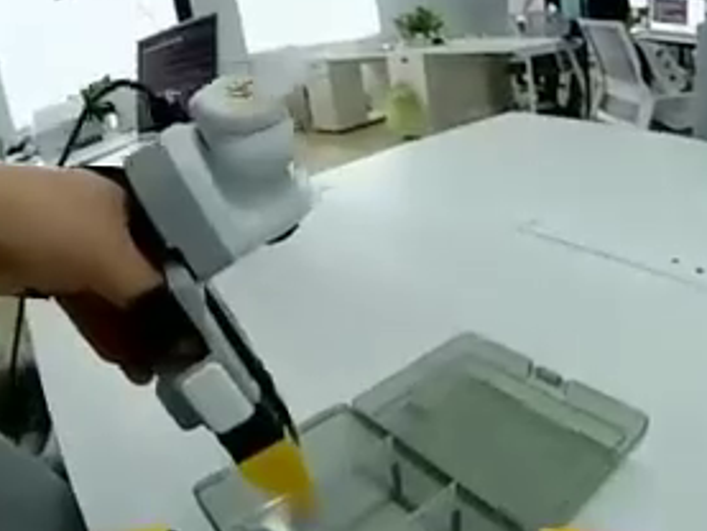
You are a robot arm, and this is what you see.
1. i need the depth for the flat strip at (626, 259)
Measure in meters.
~0.555 m
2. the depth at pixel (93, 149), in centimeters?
~234.4 cm
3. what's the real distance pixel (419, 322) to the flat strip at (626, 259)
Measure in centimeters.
~25.8 cm
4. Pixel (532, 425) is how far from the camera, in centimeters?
~33.2 cm
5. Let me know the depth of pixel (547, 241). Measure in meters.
~0.625 m
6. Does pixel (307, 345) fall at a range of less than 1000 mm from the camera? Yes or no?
yes
